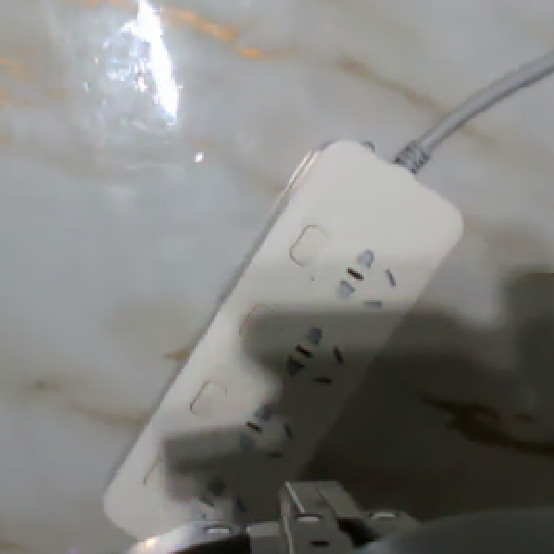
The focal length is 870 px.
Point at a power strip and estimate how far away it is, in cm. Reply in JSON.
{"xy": [362, 235], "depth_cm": 39.3}
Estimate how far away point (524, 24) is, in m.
0.40
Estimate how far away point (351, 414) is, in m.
0.43
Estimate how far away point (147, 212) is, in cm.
42.0
